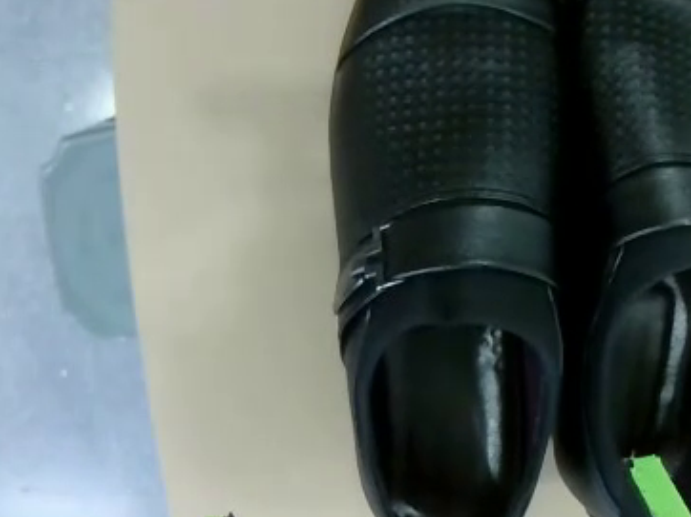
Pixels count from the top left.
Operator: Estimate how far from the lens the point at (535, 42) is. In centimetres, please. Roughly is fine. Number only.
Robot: 24
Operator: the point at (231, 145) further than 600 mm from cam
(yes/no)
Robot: No
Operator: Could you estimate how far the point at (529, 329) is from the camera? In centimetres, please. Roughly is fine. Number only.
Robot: 20
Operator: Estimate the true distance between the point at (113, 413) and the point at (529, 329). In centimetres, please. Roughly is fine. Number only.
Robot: 126
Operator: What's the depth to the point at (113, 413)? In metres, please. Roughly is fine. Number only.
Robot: 1.31
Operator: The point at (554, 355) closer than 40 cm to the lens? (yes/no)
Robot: Yes
